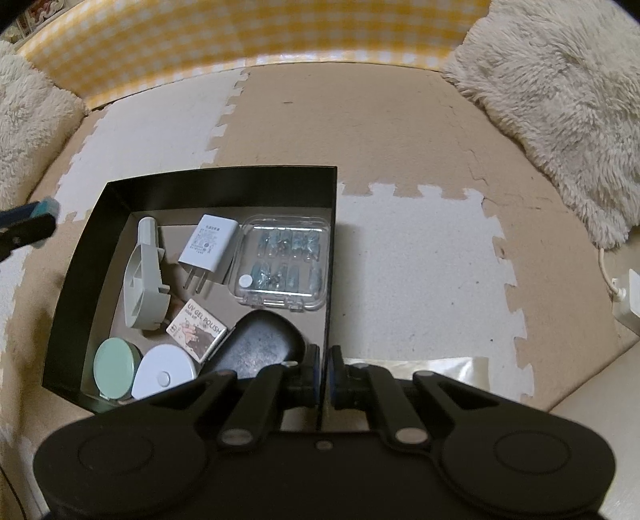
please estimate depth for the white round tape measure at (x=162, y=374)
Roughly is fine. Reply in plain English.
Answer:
Estimated at 18 cm.
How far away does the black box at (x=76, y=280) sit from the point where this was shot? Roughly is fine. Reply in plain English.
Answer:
I'd estimate 17 cm.
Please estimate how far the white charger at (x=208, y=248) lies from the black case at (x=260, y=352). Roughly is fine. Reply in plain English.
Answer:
9 cm or so.
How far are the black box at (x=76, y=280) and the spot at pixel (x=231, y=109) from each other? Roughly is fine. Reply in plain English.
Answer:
Just about 29 cm.
